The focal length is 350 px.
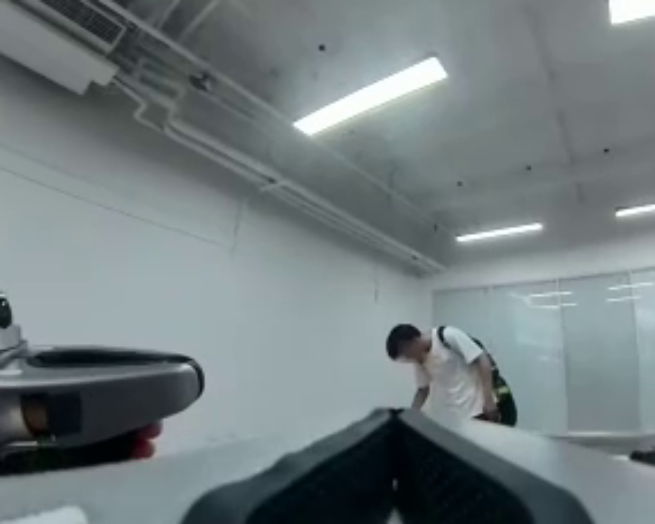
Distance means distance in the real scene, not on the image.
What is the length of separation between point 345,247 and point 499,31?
2346 mm

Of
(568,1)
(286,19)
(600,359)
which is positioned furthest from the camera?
(600,359)

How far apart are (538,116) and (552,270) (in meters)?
1.898

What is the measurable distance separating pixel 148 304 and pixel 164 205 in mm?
661

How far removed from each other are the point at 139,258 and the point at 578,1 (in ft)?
10.014

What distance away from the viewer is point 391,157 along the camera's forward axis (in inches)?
121.90

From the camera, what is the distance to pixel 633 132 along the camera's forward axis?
207.0 cm

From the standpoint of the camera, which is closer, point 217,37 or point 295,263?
point 217,37

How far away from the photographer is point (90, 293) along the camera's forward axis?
1948mm

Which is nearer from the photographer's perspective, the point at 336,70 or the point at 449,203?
the point at 336,70

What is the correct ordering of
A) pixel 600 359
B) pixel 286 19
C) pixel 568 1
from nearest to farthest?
1. pixel 568 1
2. pixel 286 19
3. pixel 600 359

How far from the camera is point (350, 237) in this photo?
3.543 m

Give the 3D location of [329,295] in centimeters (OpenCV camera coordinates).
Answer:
(1.8, 31.0, 325.1)

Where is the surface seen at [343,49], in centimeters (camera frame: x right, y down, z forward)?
(6.7, -139.2, 206.4)

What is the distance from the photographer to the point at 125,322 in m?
2.066

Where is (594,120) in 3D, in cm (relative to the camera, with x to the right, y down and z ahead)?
(206.7, -111.7, 211.1)

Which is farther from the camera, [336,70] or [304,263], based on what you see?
[304,263]

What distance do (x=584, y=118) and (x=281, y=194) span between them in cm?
253.8

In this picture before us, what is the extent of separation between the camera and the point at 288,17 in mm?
1873

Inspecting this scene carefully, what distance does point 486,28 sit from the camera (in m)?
1.684

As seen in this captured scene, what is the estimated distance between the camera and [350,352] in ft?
10.949

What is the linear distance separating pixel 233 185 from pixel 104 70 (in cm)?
124.9

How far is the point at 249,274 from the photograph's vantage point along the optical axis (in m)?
2.716
